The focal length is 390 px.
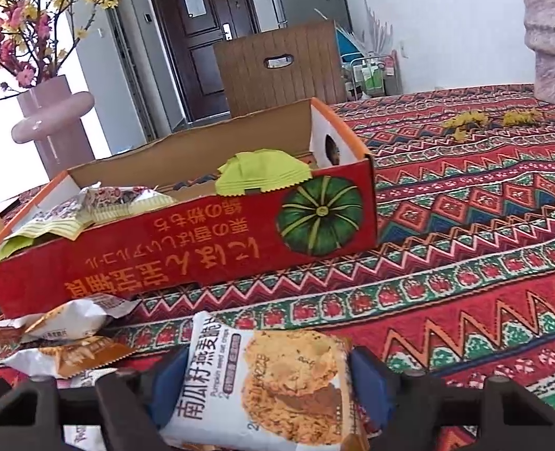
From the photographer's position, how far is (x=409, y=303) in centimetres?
21.4

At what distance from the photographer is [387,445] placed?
5.9 centimetres

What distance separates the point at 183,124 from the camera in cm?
448.4

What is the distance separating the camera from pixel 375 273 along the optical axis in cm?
24.6

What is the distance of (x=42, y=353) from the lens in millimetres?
187

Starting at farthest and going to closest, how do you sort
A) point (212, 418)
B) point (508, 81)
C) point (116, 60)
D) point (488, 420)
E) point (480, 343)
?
point (116, 60)
point (508, 81)
point (480, 343)
point (212, 418)
point (488, 420)

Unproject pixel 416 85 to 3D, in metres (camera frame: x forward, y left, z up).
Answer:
(1.689, -0.660, 0.678)

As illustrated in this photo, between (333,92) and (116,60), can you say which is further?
(116,60)

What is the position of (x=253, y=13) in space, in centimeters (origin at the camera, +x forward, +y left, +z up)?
(415.9, 27.3, 255.1)

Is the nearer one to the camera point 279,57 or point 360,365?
point 360,365

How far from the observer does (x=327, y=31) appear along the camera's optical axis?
1.088m

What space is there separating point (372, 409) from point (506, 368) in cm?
10.4

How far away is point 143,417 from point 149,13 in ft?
15.768

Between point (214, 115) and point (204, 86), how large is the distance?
1.290 feet

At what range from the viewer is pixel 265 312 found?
0.780 ft

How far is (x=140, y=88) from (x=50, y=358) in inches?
150.71

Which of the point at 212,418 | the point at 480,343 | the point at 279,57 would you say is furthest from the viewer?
the point at 279,57

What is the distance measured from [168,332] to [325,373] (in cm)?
14.9

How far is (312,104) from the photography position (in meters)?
0.427

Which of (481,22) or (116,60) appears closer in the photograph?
(481,22)

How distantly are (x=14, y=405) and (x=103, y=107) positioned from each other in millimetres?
3097

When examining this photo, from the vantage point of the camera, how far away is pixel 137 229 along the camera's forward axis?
0.242m

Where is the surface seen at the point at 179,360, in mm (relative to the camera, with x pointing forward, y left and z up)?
(115, 31, -42)
